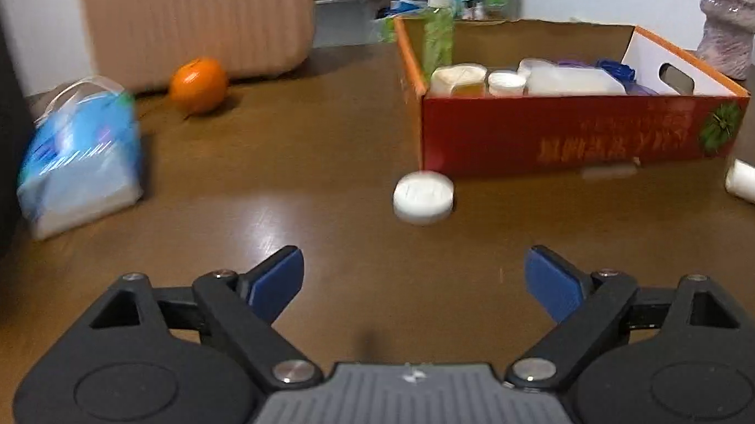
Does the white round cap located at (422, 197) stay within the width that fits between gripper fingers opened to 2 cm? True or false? False.
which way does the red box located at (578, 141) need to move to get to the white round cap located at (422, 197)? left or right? Left.
